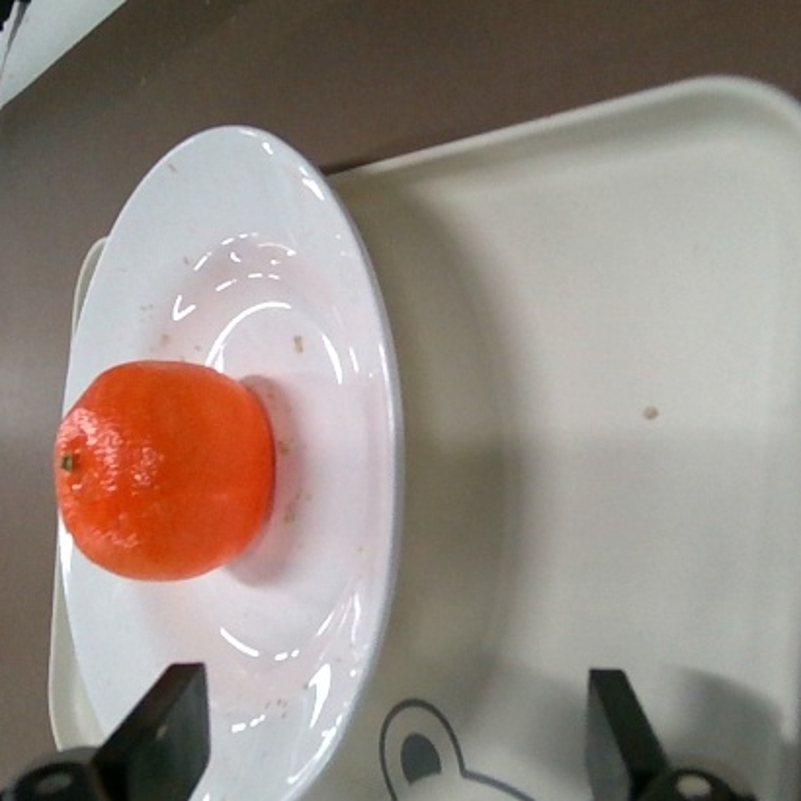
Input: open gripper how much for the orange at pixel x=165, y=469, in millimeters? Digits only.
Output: 68
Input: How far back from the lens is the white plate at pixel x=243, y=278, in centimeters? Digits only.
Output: 26.5
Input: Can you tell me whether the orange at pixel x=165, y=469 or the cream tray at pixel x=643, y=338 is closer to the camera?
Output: cream tray
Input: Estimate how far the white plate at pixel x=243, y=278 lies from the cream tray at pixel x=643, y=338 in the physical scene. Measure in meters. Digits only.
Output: 0.154
